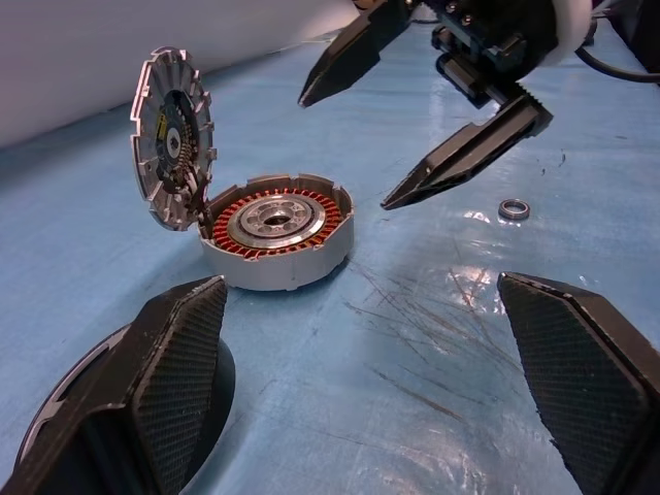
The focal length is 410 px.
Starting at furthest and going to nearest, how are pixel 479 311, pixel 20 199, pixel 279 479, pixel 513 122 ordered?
pixel 20 199 → pixel 479 311 → pixel 513 122 → pixel 279 479

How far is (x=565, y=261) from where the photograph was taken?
232 millimetres

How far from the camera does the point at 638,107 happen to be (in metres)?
0.418

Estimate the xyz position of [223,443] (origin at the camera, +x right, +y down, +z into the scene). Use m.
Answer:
(-0.041, 0.075, 0.156)

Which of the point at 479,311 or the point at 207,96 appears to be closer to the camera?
the point at 479,311

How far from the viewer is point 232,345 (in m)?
0.199

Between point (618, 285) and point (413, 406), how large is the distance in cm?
13.8

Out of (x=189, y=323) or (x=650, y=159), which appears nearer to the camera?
(x=189, y=323)

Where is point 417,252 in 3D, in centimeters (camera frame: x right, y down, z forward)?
(5.3, 0.1, 25.0)

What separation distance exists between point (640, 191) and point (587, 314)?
28.3 centimetres

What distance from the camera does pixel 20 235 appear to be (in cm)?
31.1

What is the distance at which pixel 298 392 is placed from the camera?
0.173 metres

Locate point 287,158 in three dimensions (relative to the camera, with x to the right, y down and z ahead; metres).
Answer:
(-0.041, -0.088, 0.390)

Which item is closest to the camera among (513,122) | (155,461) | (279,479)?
(155,461)

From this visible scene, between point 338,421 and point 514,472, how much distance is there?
2.54 inches

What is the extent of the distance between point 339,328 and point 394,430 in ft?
0.194

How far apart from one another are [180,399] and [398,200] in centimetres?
13.0

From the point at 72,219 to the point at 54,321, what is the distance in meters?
0.132

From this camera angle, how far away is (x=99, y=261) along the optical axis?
27.2 cm

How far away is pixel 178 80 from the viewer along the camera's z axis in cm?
20.6

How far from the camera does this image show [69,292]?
0.247m

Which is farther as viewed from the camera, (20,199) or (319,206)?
(20,199)

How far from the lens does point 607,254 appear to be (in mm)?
235
